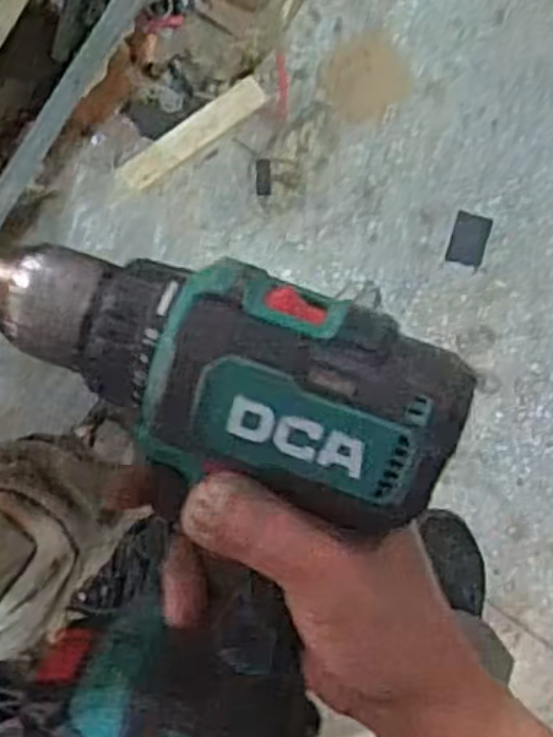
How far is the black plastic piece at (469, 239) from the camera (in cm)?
121.2
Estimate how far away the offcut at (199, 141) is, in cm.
118.8
